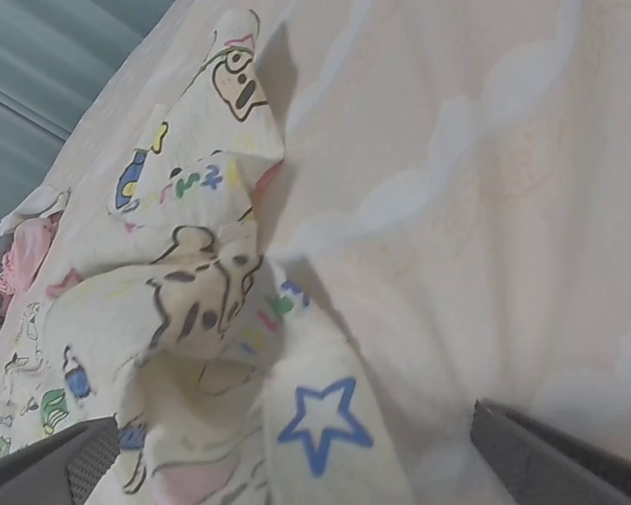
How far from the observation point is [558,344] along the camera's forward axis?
6.8 cm

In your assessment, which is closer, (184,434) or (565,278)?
(565,278)

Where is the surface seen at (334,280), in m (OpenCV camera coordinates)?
(0.006, 0.008, 0.114)

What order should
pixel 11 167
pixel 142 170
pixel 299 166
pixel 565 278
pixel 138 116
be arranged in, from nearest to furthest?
pixel 565 278 → pixel 299 166 → pixel 142 170 → pixel 138 116 → pixel 11 167

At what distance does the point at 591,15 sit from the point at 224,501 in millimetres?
147

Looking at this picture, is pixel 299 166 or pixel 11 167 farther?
pixel 11 167

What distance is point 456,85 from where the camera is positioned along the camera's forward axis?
10.1 centimetres

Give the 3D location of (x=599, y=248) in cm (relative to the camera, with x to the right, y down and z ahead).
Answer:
(5.7, 0.0, 6.7)

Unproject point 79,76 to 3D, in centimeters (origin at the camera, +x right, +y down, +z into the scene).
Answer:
(-94.4, -70.4, 125.6)

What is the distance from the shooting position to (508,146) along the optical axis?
0.286 ft

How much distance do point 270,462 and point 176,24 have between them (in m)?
0.793

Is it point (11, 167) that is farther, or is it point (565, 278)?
point (11, 167)

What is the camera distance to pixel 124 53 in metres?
1.235

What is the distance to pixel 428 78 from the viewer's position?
0.353ft

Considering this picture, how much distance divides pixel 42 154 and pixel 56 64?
0.476 metres

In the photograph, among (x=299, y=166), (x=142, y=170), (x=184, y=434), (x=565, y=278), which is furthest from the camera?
(x=142, y=170)

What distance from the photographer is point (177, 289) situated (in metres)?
0.104

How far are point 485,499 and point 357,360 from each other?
0.142 feet

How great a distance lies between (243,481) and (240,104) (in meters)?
0.153

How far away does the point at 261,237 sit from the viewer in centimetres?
14.7

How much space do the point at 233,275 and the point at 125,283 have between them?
0.035m

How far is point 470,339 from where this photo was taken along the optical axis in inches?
3.18

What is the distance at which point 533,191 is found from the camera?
3.16 inches
